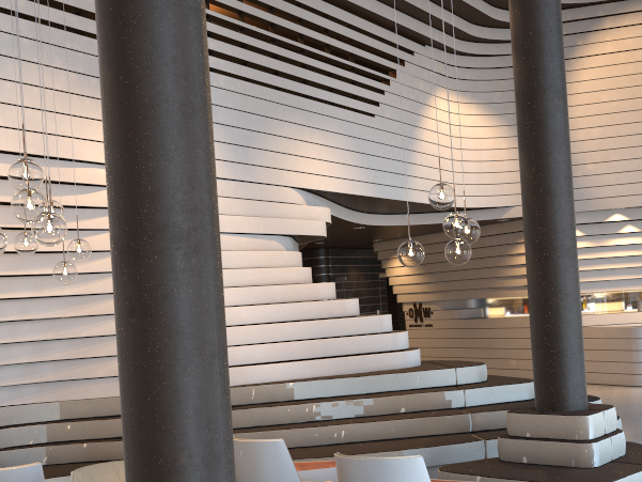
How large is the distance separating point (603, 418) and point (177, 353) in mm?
4489

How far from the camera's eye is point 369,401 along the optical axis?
835cm

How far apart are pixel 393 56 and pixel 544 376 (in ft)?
23.4

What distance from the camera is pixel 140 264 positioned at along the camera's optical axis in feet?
10.0

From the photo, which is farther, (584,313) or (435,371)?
(584,313)

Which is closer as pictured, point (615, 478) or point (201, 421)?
point (201, 421)

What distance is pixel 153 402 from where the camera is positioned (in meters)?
3.02

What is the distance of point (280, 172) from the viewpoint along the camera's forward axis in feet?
33.5

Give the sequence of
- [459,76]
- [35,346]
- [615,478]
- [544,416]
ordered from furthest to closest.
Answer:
[459,76] → [35,346] → [544,416] → [615,478]

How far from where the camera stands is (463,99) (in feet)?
48.2

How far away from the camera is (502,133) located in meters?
14.9

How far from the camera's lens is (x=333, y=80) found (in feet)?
37.4

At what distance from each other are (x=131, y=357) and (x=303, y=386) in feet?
17.8

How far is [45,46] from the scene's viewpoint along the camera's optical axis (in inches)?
292

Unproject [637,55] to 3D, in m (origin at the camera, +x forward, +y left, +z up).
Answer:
(14.37, -4.71, 2.76)

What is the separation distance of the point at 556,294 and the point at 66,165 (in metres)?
3.93

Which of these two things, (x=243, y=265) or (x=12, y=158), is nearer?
(x=12, y=158)

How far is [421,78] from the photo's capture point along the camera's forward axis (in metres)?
13.7

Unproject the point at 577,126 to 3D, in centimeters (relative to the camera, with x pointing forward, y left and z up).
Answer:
(1459, -390, 173)

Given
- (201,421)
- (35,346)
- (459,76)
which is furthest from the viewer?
(459,76)

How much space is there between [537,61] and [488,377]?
3.67m

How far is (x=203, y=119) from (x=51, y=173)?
4.58 meters

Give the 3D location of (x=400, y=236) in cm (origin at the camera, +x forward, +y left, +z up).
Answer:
(1791, -149, 7)
